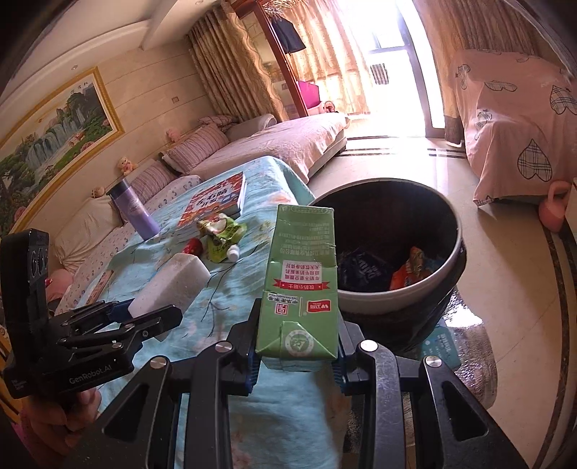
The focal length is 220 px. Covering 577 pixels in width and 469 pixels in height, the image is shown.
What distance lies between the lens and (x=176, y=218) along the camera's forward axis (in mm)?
574

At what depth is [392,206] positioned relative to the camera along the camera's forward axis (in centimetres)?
29.7

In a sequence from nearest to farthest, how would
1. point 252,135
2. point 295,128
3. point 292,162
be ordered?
point 292,162 → point 295,128 → point 252,135

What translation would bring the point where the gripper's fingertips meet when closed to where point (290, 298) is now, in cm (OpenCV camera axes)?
(-0.2, -1.5, -3.7)

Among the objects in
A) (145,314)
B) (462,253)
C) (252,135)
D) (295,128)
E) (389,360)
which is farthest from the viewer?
(252,135)

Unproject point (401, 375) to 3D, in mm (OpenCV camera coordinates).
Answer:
(40, 48, 65)

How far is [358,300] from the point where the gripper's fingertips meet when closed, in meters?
0.07

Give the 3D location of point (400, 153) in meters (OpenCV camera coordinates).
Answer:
(0.867, -0.762, 1.539)

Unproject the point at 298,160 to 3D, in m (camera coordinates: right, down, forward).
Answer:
(0.030, -0.546, 1.322)

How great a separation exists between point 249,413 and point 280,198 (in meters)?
0.35

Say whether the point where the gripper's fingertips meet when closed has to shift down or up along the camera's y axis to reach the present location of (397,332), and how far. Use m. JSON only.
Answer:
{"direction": "down", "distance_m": 0.043}

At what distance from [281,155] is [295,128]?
0.49 meters

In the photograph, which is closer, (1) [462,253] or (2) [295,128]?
(1) [462,253]

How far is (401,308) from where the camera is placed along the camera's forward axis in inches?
6.63

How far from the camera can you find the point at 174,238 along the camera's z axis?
18.41 inches

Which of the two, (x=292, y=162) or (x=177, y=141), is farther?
(x=177, y=141)

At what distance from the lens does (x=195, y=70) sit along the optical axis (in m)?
2.10

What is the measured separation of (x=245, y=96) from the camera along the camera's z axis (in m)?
2.15

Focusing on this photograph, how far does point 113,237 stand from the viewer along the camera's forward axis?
146.6 centimetres

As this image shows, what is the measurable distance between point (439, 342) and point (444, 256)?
0.20m

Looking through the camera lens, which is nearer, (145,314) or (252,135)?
(145,314)

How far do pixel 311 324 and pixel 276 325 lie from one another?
0.047ft

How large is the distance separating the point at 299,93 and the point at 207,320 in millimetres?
2526

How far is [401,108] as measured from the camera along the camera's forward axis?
2437 mm

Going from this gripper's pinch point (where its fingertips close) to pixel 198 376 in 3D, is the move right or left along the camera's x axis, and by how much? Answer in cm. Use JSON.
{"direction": "left", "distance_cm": 3.3}

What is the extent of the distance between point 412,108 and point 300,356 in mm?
3388

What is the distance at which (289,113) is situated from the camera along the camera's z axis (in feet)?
7.53
